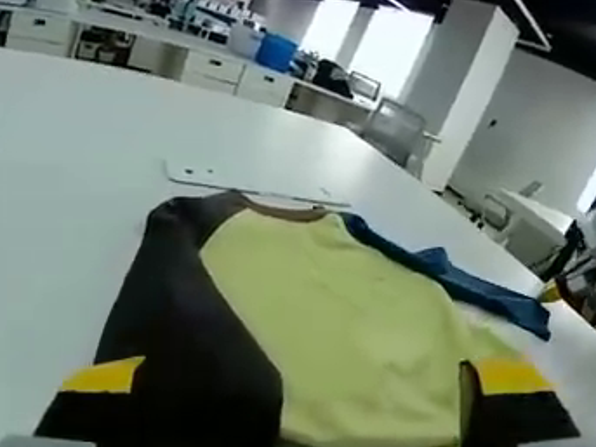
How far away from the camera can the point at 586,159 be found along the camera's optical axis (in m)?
3.47

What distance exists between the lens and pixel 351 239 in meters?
0.47

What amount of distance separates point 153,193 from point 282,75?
2280 mm

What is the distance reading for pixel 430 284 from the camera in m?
0.44

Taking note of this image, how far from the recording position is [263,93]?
2439 mm

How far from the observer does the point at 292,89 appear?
260.0 centimetres

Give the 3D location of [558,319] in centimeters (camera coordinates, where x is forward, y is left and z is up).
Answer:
(53.3, -47.7, -18.1)

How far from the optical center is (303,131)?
923mm

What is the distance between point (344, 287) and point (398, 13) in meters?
6.10

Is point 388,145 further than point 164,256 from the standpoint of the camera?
Yes

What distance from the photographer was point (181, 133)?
57.4cm

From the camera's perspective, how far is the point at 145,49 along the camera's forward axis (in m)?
4.10

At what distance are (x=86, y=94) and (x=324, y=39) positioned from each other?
614.2 cm

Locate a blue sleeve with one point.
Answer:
[459,275]

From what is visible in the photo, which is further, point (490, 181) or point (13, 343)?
point (490, 181)

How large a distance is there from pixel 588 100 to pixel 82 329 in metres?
5.24

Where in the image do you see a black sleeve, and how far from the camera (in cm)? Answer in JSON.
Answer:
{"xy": [185, 306], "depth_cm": 23.7}

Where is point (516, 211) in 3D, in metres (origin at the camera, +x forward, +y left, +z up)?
(2.047, -1.398, 0.067)

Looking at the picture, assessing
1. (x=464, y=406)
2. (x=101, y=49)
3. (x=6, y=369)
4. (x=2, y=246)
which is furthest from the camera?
(x=101, y=49)
